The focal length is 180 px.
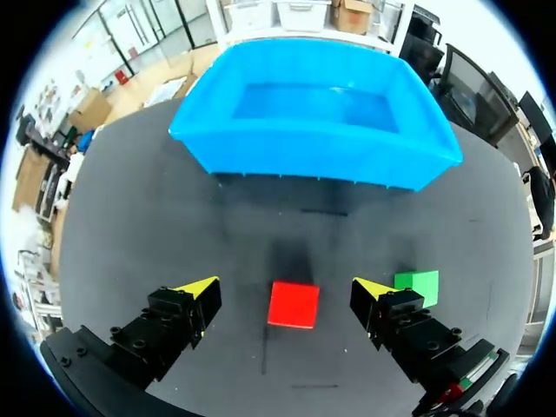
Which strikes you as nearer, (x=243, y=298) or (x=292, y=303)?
(x=292, y=303)

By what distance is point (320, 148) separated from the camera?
119 mm

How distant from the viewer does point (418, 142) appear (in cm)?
9.3

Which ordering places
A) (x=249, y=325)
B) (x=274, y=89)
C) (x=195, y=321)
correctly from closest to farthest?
(x=195, y=321), (x=249, y=325), (x=274, y=89)

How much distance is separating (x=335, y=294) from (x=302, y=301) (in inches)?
1.59

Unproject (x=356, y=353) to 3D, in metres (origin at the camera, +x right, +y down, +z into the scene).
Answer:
(0.061, 0.121, 0.115)

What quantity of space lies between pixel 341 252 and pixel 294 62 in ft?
0.75

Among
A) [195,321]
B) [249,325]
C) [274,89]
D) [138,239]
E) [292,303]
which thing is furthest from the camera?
[274,89]

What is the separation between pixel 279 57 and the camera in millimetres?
169

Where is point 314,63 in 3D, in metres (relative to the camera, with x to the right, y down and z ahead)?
(0.037, -0.188, 0.173)

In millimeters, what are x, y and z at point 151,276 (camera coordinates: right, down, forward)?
(-132, 63, 137)

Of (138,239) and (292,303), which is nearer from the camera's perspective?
(292,303)

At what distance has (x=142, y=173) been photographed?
174 millimetres

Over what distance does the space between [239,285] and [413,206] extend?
18.0 centimetres

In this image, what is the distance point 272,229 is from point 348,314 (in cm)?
9.6

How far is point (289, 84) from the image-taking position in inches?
8.09

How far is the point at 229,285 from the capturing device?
13.7 cm

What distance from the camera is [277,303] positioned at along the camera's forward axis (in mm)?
107

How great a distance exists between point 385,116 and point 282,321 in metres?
0.25

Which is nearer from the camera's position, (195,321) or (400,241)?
(195,321)

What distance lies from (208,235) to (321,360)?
148 mm

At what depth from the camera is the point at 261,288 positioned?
0.448 feet

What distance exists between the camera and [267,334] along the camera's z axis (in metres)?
0.12
